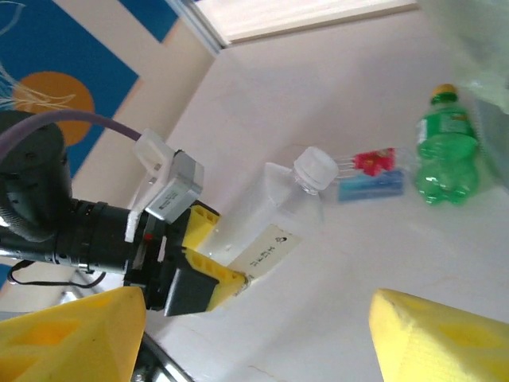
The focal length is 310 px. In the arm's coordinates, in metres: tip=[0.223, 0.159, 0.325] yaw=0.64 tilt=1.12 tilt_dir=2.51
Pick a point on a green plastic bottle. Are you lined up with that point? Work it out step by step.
Green plastic bottle: pixel (446, 177)
Spot straight below the gripper: (415, 366)
Error right in the picture ≈ 0.084 m
Error up in the picture ≈ 0.179 m
Picture right, in the arm's axes = (cos(yaw), sin(yaw)) = (cos(0.64), sin(0.64)) = (0.802, 0.597)
Picture up, in the arm's axes = (-sin(yaw), cos(yaw)) = (-0.597, 0.802)
Move = error right × picture right + error up × picture up = 0.084 × (0.802, 0.597) + 0.179 × (-0.597, 0.802) = (-0.039, 0.194) m
New position = tip + move = (0.223, 0.159) + (-0.039, 0.194) = (0.184, 0.353) m
Length of the move = √((-0.039)² + 0.194²) = 0.198 m
Lined up (within 0.02 m)? 0.198 ≥ 0.02, so no
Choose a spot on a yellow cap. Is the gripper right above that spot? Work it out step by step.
Yellow cap: pixel (446, 87)
Spot straight below the gripper: (415, 366)
Error right in the picture ≈ 0.121 m
Error up in the picture ≈ 0.308 m
Picture right, in the arm's axes = (cos(yaw), sin(yaw)) = (cos(0.64), sin(0.64)) = (0.802, 0.597)
Picture up, in the arm's axes = (-sin(yaw), cos(yaw)) = (-0.597, 0.802)
Move = error right × picture right + error up × picture up = 0.121 × (0.802, 0.597) + 0.308 × (-0.597, 0.802) = (-0.087, 0.319) m
New position = tip + move = (0.223, 0.159) + (-0.087, 0.319) = (0.136, 0.478) m
Length of the move = √((-0.087)² + 0.319²) = 0.331 m
Lined up (within 0.02 m)? 0.331 ≥ 0.02, so no
